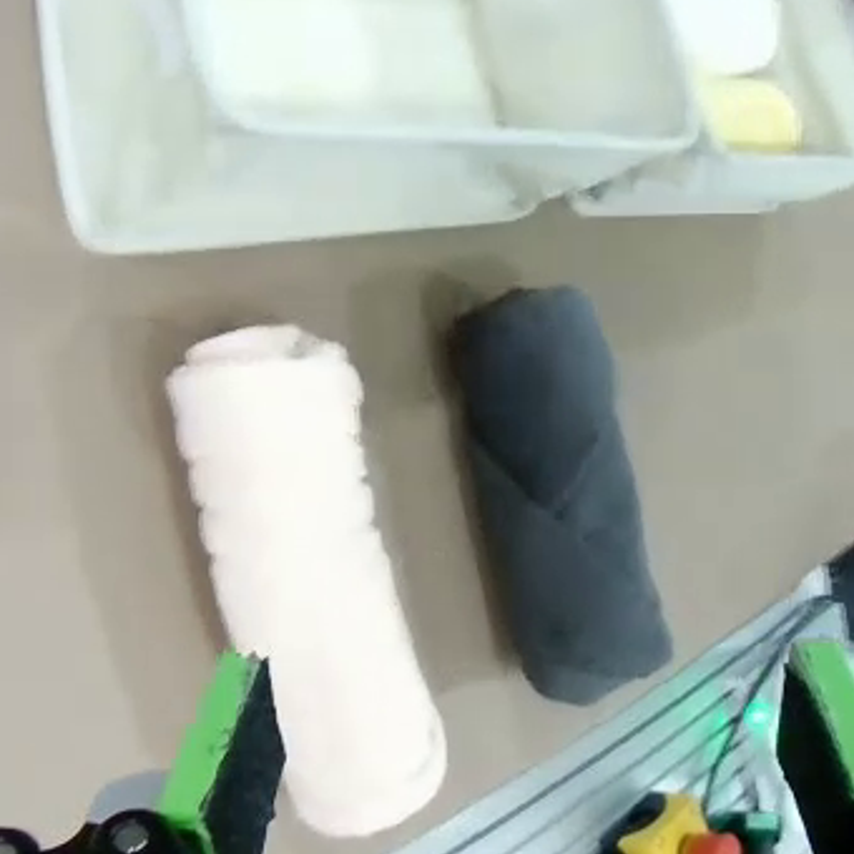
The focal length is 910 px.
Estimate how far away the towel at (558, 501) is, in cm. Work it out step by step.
Real span ≈ 21.1 cm
Endpoints: (514, 292), (600, 700)
Span in the image = sqrt((600 - 514)^2 + (700 - 292)^2) = 417 px
Distance = focal length * real span / span in the image = 910 * 21.1 / 417 = 46.0 cm
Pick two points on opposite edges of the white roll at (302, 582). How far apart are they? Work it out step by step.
Real span ≈ 7.1 cm
Endpoints: (219, 602), (387, 562)
Span in the image = sqrt((387 - 219)^2 + (602 - 562)^2) = 173 px
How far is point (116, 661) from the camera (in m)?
0.341
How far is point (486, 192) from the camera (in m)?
0.467
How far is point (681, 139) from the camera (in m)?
0.436
